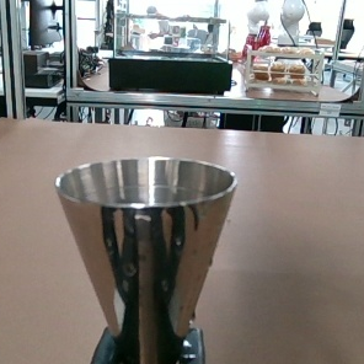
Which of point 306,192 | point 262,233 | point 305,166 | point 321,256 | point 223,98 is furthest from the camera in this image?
point 223,98

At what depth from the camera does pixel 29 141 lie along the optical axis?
1078 mm

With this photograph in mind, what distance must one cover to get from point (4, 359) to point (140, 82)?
61.16 inches

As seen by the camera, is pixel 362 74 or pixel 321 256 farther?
pixel 362 74

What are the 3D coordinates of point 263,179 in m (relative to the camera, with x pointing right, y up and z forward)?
(0.156, 0.006, 0.909)

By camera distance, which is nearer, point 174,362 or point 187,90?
point 174,362

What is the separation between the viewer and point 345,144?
1208 millimetres

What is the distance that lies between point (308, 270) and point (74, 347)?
29.8 centimetres

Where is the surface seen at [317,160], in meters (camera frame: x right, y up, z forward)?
(0.300, 0.047, 1.054)

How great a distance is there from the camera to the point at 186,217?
0.11 meters

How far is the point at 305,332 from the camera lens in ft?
1.51

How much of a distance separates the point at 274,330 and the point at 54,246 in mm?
297

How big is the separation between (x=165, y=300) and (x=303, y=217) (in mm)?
651

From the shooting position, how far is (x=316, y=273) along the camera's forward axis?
57.3cm

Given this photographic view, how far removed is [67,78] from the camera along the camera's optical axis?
71.77 inches

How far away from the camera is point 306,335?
45.5 centimetres

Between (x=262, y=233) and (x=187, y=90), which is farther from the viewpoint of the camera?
(x=187, y=90)

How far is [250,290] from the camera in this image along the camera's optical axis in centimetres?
52.8

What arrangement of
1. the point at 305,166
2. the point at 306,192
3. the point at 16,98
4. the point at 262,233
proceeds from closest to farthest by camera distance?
the point at 262,233 < the point at 306,192 < the point at 305,166 < the point at 16,98

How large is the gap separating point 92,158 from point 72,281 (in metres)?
0.48

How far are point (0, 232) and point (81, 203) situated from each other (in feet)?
1.88

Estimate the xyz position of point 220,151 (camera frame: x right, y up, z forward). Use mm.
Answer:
(87, 68, 1081)

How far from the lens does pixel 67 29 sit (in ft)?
5.83
